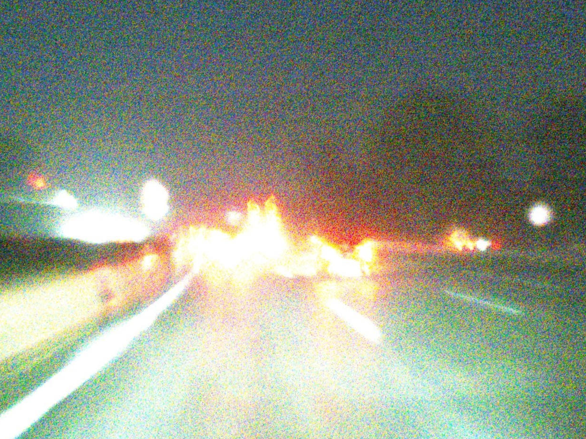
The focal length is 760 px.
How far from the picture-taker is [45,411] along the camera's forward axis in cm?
673

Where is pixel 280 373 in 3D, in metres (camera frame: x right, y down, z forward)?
(-0.14, 1.64, 8.55)

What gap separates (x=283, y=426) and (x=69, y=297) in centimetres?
816

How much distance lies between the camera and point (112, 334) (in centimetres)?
1180

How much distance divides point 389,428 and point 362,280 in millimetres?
19410

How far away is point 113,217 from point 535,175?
64.9ft

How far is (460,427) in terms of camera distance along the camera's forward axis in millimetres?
6322

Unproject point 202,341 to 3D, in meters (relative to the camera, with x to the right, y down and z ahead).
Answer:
(-1.36, 1.74, 11.37)

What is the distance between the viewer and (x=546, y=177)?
117 feet

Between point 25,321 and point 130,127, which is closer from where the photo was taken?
point 25,321

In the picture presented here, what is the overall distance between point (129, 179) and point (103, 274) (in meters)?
19.6

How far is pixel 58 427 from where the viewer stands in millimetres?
6183

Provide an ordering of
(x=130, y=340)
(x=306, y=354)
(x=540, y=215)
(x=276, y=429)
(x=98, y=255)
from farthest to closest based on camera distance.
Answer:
1. (x=540, y=215)
2. (x=98, y=255)
3. (x=130, y=340)
4. (x=306, y=354)
5. (x=276, y=429)

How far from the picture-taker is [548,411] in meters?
6.91

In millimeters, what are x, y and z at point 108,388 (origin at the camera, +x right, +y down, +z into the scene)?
(-1867, 1629, 7662)

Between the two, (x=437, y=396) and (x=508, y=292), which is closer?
(x=437, y=396)

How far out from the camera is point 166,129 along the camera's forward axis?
36.2 meters

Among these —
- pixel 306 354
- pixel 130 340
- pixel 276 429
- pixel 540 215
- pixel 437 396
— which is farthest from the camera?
pixel 540 215

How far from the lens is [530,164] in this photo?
36038 mm

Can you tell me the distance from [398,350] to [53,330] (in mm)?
5257

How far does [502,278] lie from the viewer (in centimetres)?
3623

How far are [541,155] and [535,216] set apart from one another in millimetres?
2681
